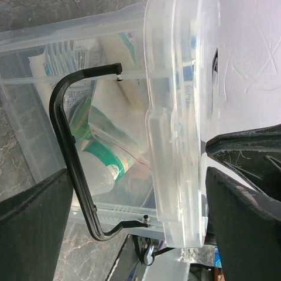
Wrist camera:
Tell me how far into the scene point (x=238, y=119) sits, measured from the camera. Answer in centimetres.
67

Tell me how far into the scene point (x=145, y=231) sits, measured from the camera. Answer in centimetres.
18

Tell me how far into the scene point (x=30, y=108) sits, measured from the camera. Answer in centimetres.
20

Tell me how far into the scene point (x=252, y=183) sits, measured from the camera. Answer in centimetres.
19

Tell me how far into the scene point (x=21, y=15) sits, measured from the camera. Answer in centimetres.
19

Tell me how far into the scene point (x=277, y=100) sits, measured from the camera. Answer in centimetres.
62

